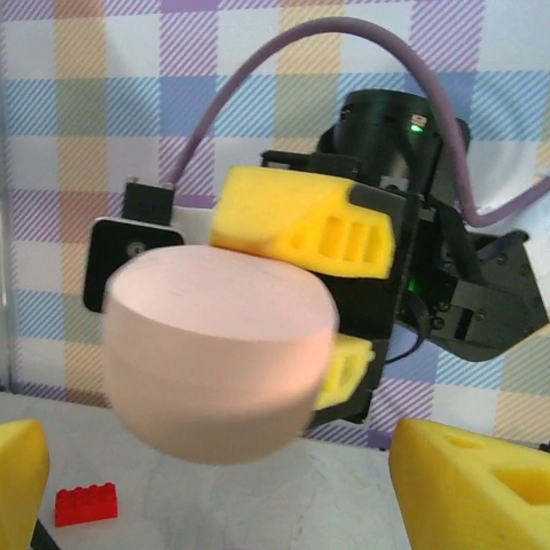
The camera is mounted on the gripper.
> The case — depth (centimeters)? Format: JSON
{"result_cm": 6.3}
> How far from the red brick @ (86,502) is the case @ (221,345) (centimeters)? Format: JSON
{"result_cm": 48.9}
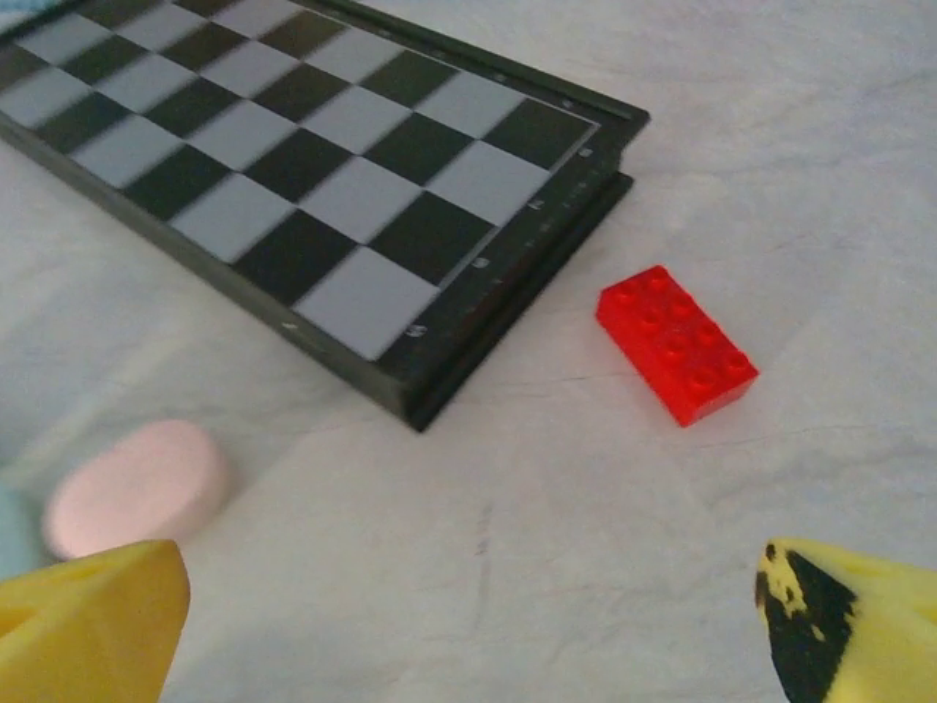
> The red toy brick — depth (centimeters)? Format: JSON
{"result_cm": 22.6}
